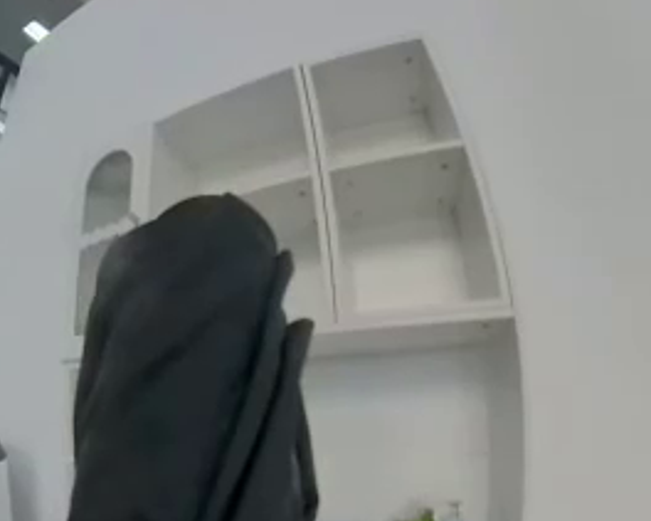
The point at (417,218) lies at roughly 96 centimetres from the camera.
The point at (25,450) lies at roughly 91 centimetres from the camera.
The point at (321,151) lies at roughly 79 centimetres from the camera.
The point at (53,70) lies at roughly 180 centimetres from the camera.
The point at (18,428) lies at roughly 95 centimetres from the camera.
